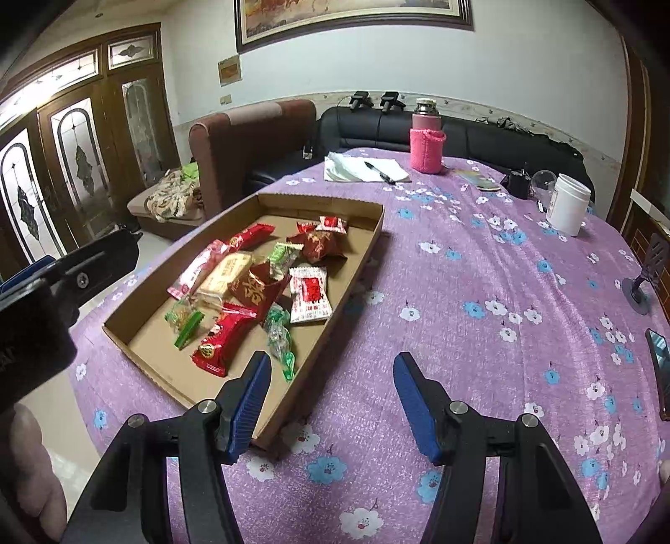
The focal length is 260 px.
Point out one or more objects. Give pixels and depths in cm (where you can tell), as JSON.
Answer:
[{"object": "long red pack", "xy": [224, 341], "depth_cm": 19.1}, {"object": "pink-sleeved bottle", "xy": [427, 142], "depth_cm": 48.5}, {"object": "shallow cardboard tray", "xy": [360, 260]}, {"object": "pen", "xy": [387, 178], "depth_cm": 49.2}, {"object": "white jar", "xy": [568, 203]}, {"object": "phone", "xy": [662, 368]}]

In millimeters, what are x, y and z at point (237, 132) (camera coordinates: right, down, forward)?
(-509, -848, 1147)

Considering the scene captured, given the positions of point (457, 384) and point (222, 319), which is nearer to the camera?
point (457, 384)

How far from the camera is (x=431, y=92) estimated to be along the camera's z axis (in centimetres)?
120.5

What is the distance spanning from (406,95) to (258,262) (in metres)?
1.708

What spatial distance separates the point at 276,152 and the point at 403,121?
2.696 ft

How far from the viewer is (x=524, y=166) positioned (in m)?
1.029

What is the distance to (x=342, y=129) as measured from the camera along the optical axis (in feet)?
4.671

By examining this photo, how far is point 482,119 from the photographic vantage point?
3.792 ft

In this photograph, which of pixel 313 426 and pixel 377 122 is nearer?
pixel 313 426

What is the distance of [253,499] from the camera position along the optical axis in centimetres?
11.7

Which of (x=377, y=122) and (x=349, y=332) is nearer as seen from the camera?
(x=349, y=332)

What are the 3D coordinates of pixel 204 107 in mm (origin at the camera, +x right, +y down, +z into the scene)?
(-1382, -1974, 2026)

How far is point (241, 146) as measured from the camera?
122.0cm

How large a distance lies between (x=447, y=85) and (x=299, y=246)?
1.686 metres

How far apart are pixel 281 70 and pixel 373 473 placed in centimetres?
237.2

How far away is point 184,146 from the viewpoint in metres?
2.497

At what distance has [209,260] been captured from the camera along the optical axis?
0.272m
